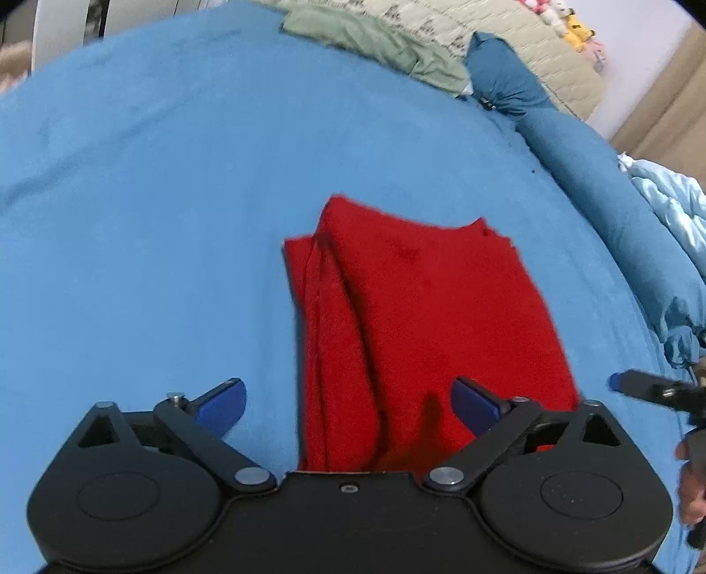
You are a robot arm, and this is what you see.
Would you say the blue bedsheet seen at 176,186 or the quilted headboard seen at 529,58 is farther from the camera?
Answer: quilted headboard
the depth at the green pillow seen at 375,44? Measure in inches.
Answer: 28.1
How long would a straight line from the blue bedsheet seen at 176,186 to the quilted headboard seen at 529,58 be? Measure in inches.
Answer: 61.6
